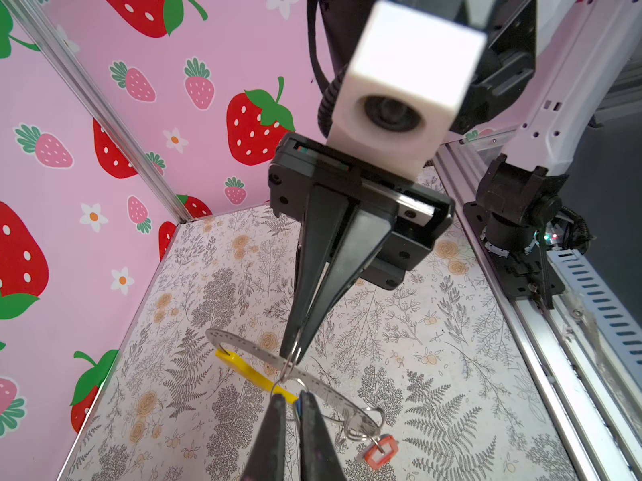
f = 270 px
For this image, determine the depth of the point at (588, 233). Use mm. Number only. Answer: 458
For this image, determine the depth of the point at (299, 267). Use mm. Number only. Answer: 133
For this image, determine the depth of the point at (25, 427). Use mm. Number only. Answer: 376
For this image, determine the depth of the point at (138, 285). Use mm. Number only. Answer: 636
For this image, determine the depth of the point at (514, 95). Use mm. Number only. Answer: 224
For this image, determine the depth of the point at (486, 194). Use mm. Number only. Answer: 413
